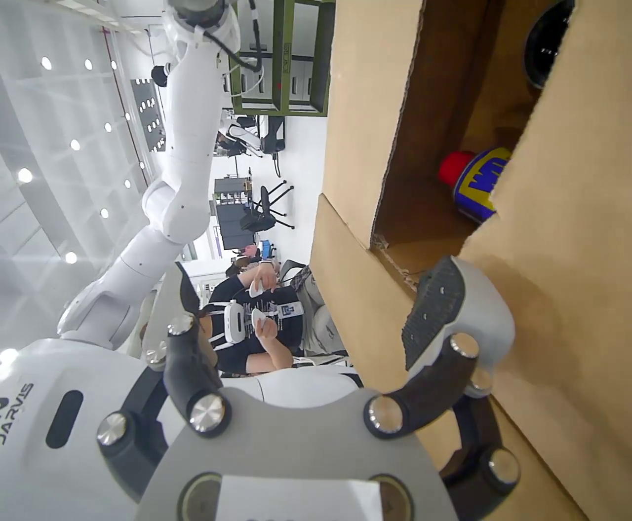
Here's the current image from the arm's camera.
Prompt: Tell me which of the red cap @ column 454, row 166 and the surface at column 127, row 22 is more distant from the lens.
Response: The surface at column 127, row 22 is farther.

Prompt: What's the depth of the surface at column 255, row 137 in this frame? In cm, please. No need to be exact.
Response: Maybe 321 centimetres.

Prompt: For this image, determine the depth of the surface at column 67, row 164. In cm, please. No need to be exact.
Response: Roughly 397 centimetres from the viewpoint.

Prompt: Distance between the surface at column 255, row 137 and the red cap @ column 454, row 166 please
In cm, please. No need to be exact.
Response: approx 346 centimetres

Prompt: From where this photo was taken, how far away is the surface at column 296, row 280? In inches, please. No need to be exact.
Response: Looks like 45 inches.

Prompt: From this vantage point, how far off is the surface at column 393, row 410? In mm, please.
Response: The surface at column 393, row 410 sits about 56 millimetres away.

